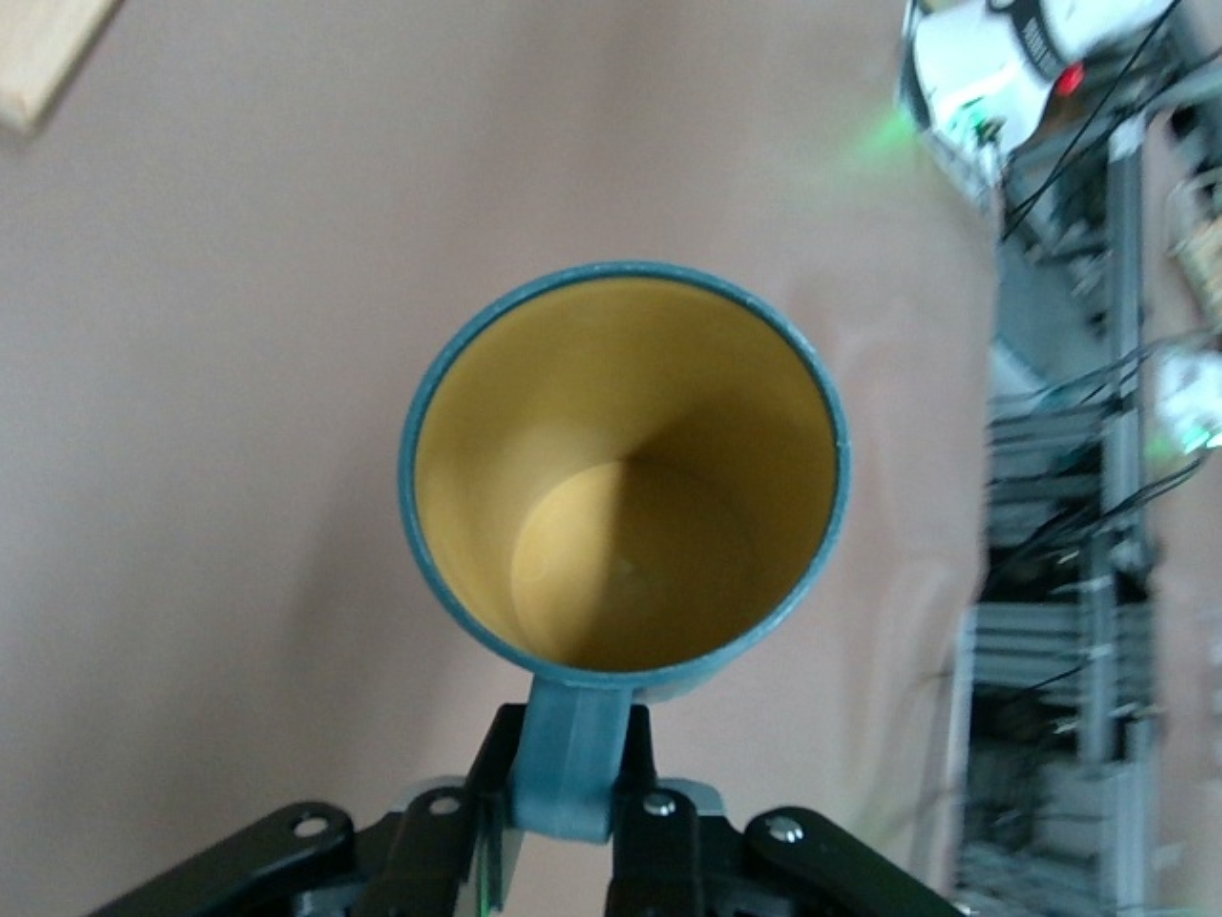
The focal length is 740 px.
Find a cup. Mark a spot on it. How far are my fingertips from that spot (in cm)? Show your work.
Where the fingertips would meet: at (570, 746), depth ≈ 16.4 cm
Cup: at (625, 453), depth ≈ 18.7 cm
Ahead = object depth − fingertip depth = 18.7 − 16.4 = 2.3 cm
Right of the fingertips ≈ 1.2 cm
Down from the fingertips ≈ -6.5 cm
Straight-line distance = √(ahead² + right² + down²) = √(2.3² + 1.2² + (-6.5)²) = 7.0 cm
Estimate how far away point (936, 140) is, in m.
0.93
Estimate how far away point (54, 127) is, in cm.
34.7
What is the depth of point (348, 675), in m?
0.40
